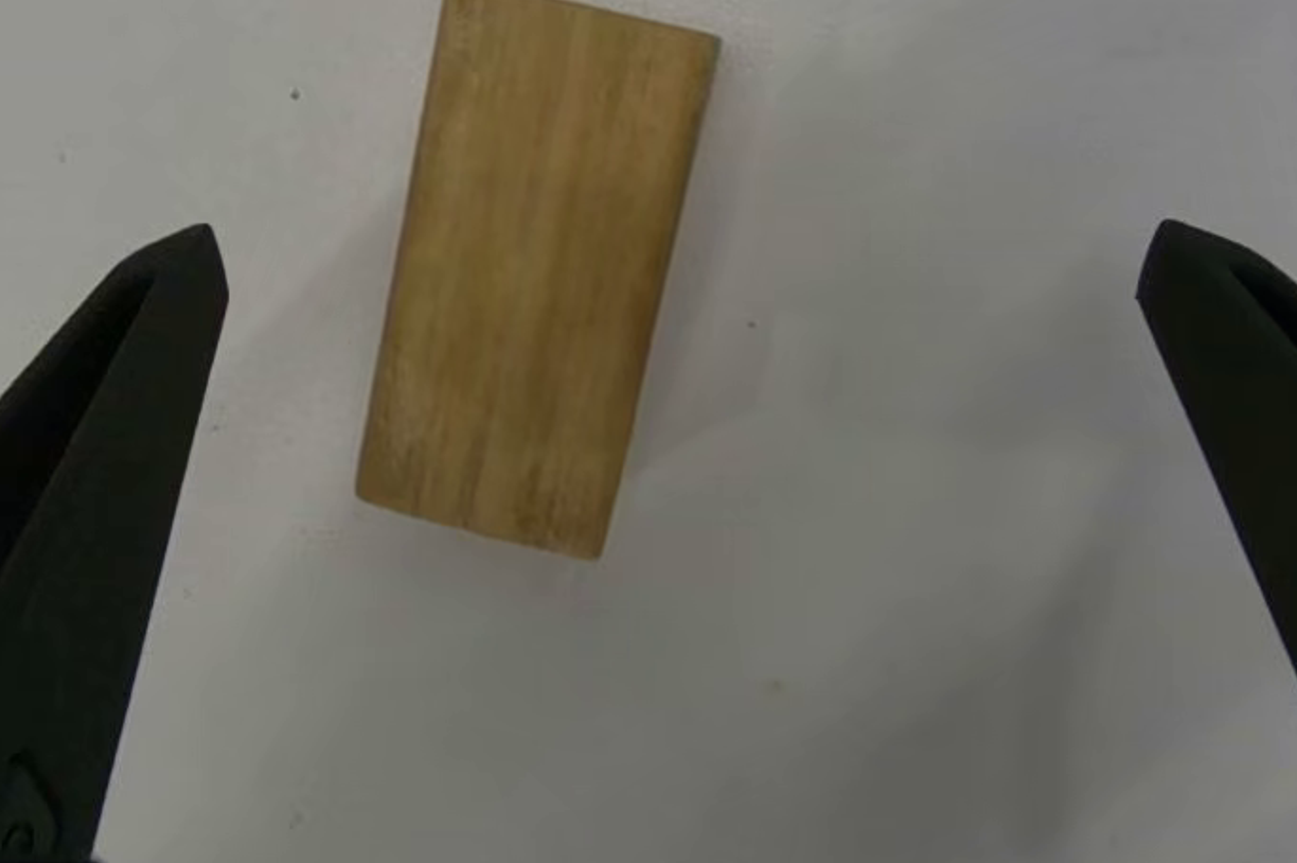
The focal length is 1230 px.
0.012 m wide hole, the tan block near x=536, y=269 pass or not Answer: No
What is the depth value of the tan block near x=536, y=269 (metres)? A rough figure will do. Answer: 0.13 m
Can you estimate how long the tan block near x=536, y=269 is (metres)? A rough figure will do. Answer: 0.06 m
